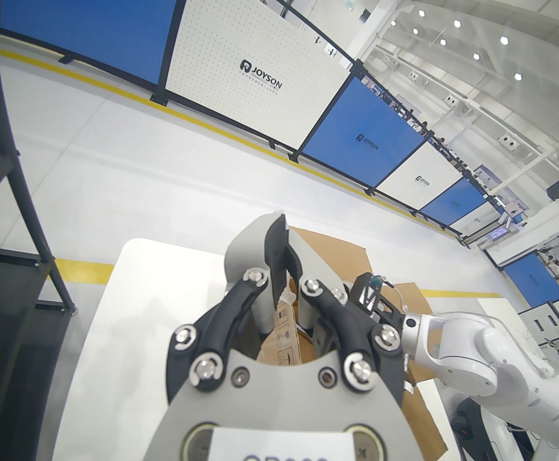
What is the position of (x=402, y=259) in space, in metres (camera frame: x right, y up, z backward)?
(1.413, -0.340, -2.470)

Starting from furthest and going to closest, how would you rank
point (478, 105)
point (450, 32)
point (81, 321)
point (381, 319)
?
point (478, 105)
point (450, 32)
point (81, 321)
point (381, 319)

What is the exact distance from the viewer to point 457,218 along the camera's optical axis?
13.568 ft

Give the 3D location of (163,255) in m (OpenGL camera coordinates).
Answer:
(-0.278, -0.057, -0.470)

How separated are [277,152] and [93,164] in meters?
1.719

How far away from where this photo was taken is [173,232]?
1172 millimetres

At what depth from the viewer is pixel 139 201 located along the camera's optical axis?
1171mm

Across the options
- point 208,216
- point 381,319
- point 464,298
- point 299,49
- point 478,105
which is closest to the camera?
point 381,319

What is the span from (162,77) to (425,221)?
4497 mm

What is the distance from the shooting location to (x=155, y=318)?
0.395 meters

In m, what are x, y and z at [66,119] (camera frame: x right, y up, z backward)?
(-1.393, 0.709, -1.218)

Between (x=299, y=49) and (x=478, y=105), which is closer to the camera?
(x=299, y=49)

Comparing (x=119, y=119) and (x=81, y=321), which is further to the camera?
(x=119, y=119)

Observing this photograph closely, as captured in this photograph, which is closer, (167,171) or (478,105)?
(167,171)

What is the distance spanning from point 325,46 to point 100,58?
73.02 inches

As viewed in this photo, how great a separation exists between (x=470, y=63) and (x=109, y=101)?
281.55 inches

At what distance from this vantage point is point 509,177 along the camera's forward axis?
15.386 ft

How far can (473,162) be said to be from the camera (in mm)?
5148

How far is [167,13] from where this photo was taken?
54.17 inches

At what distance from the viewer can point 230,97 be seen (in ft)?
6.291

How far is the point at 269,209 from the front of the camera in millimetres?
1735

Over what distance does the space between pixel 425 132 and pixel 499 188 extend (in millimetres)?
3996

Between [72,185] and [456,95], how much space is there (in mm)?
7374
